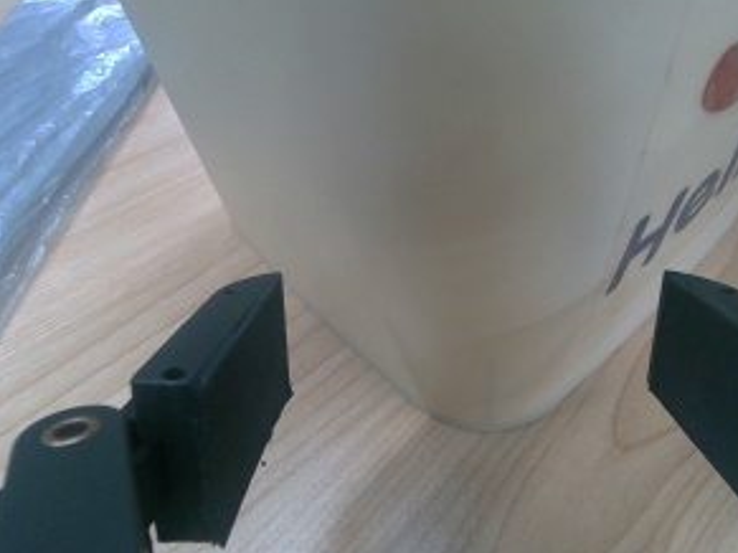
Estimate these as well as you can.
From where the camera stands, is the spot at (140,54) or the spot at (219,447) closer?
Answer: the spot at (219,447)
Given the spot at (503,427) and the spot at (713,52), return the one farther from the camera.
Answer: the spot at (503,427)
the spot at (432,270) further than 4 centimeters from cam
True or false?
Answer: true
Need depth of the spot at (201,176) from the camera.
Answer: 22.2 centimeters
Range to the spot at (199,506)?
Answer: 7.2 centimeters
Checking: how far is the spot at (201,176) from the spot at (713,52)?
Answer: 18.7 centimeters
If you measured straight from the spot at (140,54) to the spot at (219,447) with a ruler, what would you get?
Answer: 26.1 centimeters
